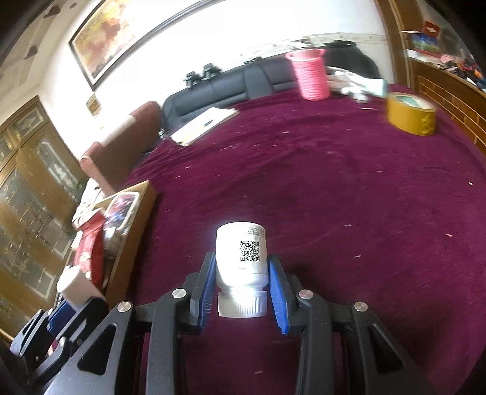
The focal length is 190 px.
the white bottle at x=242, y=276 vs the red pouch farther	The red pouch
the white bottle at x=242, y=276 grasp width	0.03 m
